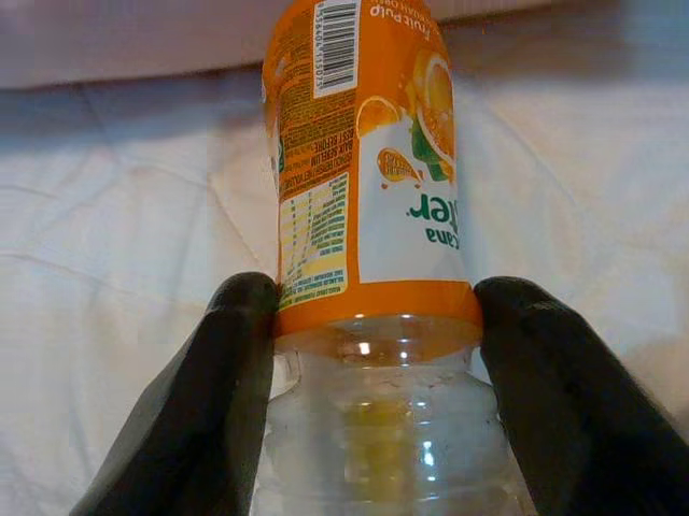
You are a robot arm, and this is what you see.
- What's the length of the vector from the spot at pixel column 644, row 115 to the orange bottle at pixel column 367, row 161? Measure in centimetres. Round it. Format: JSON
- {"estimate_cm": 12}
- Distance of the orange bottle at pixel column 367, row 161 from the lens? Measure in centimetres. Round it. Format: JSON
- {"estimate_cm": 9}
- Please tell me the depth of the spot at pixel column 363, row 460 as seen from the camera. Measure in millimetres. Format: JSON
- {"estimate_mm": 84}
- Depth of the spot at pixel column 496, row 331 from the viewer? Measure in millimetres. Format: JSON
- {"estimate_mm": 90}
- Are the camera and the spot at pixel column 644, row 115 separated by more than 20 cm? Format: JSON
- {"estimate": false}
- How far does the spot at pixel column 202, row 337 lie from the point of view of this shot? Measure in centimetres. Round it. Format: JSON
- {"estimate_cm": 8}
